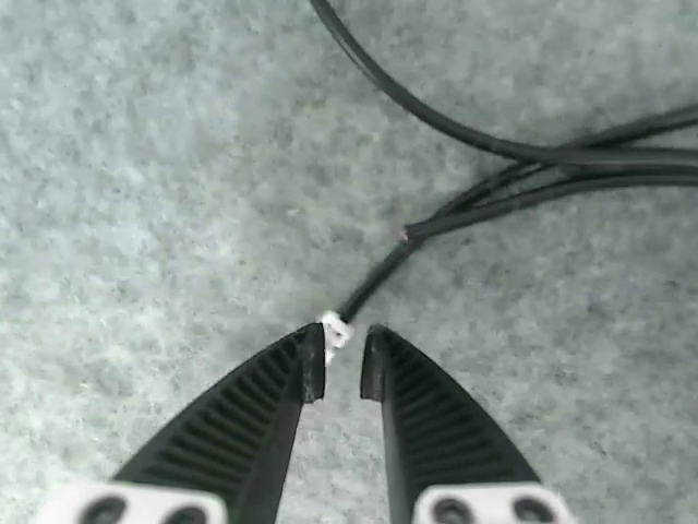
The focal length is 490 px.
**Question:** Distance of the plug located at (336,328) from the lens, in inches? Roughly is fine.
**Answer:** About 5in.

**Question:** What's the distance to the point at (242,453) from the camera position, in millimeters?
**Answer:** 86mm or so.

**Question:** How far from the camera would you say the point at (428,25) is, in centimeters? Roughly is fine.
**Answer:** 11cm.

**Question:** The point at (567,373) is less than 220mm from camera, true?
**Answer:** Yes.

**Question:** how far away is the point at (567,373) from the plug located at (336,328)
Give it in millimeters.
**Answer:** I'd say 60mm.

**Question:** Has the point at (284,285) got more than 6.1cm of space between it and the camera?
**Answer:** Yes.

